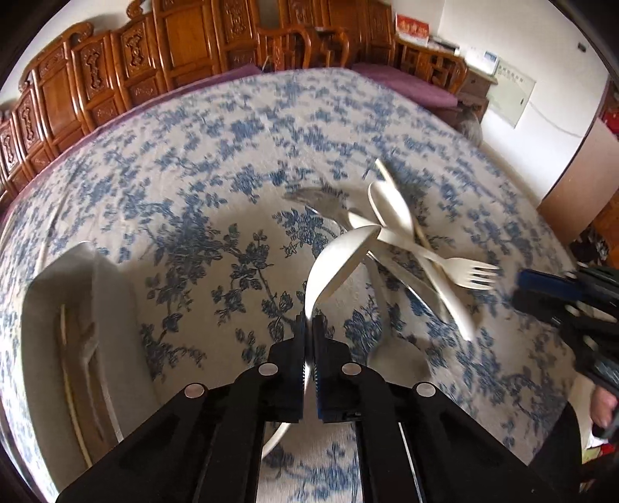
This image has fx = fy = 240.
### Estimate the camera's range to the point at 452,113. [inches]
31.4

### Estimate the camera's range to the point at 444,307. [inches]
6.4

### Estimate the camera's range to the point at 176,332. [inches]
5.8

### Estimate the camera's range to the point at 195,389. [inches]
2.6

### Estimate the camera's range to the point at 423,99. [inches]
27.4

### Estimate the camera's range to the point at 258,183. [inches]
8.7

